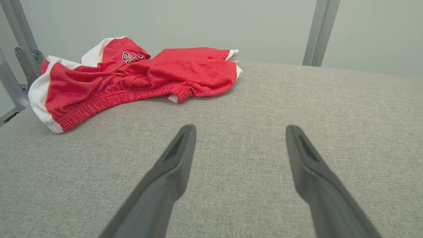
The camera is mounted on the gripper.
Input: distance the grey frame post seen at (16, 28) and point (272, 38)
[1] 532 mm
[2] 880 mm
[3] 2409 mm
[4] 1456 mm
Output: 2
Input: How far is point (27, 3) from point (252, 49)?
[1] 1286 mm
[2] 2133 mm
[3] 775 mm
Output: 3
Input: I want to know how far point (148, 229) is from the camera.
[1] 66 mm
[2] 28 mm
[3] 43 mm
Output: 1
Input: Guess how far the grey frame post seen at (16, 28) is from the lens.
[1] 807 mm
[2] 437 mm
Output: 1
